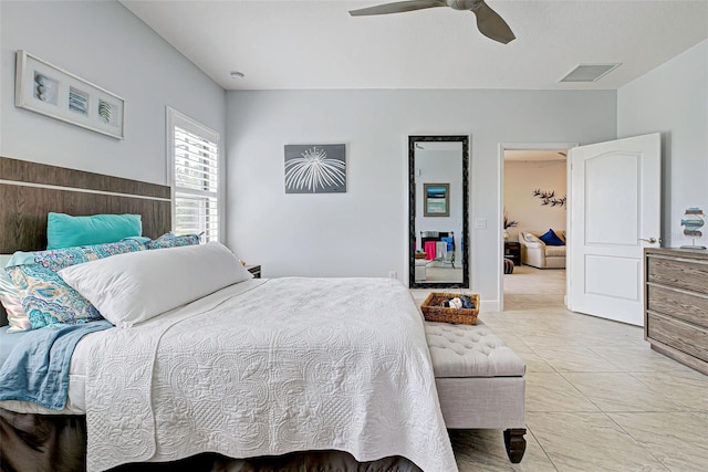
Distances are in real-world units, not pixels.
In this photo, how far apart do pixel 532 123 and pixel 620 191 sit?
1.21 metres

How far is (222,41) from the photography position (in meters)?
3.04

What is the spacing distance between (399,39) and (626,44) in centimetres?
203

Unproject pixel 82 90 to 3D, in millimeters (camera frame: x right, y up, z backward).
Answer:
(-1665, 895, -2146)

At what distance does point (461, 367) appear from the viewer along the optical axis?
1.55 m

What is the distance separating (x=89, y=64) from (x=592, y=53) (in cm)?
408

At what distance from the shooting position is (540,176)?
8898 millimetres

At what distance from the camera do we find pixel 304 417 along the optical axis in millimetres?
1320

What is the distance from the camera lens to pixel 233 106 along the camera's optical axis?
165 inches

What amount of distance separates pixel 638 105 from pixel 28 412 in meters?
5.50

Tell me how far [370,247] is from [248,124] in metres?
2.08

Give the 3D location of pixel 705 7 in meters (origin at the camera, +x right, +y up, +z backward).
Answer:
(2.59, 1.69, -2.58)

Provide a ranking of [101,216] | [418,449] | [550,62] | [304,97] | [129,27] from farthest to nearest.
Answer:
[304,97]
[550,62]
[129,27]
[101,216]
[418,449]

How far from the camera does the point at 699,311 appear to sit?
252 centimetres

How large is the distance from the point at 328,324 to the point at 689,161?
3848 mm

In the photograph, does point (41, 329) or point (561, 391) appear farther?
point (561, 391)

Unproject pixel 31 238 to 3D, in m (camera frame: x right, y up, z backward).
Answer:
(-1.65, -0.01, -1.79)

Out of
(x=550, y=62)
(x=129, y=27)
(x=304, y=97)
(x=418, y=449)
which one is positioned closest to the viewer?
(x=418, y=449)

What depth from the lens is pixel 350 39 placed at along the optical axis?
2.98 m

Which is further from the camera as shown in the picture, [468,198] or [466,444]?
[468,198]

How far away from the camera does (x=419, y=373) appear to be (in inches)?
50.9

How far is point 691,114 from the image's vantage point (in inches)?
127

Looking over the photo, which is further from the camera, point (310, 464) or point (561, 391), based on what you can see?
point (561, 391)
